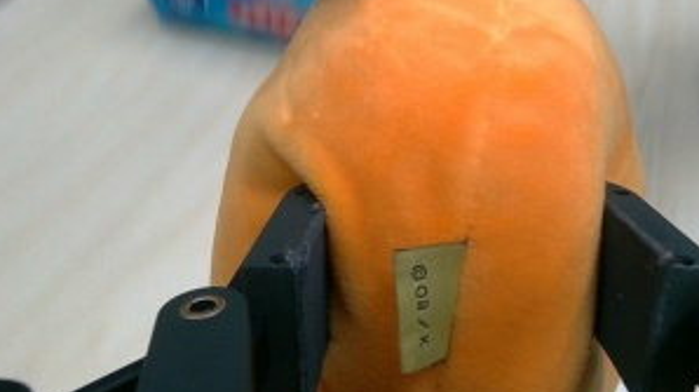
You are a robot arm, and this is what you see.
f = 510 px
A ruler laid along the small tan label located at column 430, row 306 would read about 1.9 cm.
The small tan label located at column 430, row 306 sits 7.7 cm from the camera.
